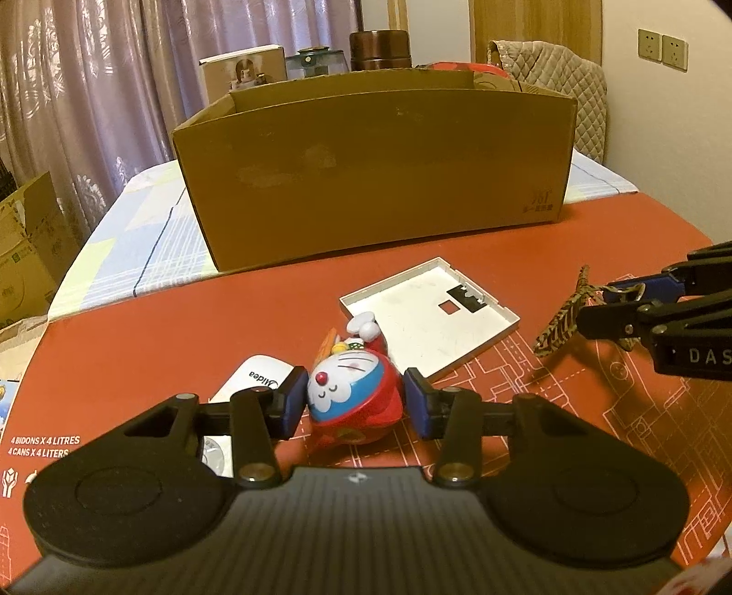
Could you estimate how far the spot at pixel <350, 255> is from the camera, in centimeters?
28.6 centimeters, roughly.
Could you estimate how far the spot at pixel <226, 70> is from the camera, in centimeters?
41.2 centimeters, roughly.
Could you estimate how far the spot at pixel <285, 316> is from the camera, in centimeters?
23.7 centimeters, roughly.
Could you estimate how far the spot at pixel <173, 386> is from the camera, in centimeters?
19.3 centimeters, roughly.
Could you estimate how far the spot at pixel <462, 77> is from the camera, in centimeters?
37.7 centimeters, roughly.
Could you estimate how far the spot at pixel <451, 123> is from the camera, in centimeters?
22.4 centimeters, roughly.
